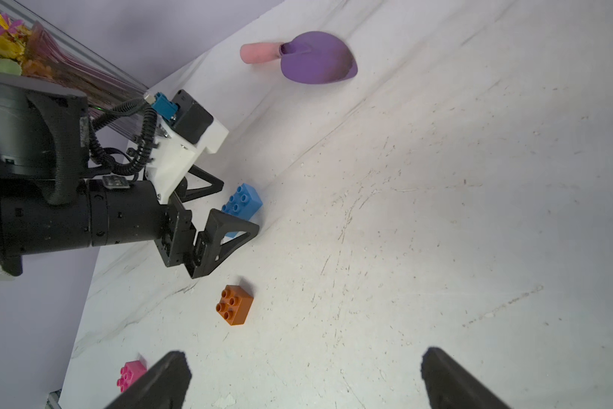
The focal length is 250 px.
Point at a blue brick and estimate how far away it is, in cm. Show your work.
Location: (243, 199)
Endpoints: (232, 195), (254, 213)
Span in the image = sqrt((254 - 232)^2 + (213 - 195)^2) = 28 px
Physical span: about 3.7 cm
Distance = focal length * physical span / span in the image = 250 * 3.7 / 28 = 33.0 cm
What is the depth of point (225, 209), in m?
0.334
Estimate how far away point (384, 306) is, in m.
0.216
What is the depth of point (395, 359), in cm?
20.2
